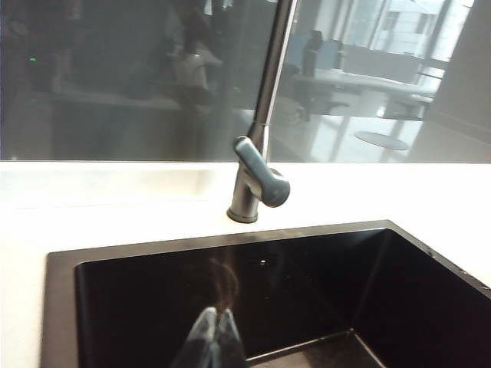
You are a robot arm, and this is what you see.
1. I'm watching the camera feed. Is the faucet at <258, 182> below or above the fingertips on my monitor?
above
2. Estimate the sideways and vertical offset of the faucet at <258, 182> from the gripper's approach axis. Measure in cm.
right by 1.4, down by 12.4
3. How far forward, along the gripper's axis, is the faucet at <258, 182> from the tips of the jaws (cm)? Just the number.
30.9
